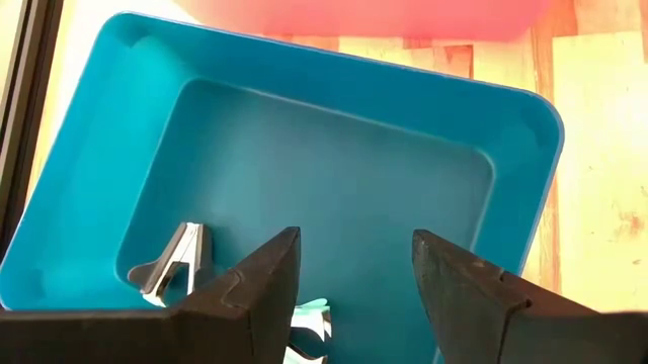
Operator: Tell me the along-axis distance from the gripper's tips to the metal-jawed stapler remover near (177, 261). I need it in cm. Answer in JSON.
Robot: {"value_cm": 8.2}
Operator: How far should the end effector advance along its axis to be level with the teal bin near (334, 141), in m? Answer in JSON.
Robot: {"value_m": 0.110}
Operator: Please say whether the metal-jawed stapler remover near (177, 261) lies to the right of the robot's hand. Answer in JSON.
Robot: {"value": false}
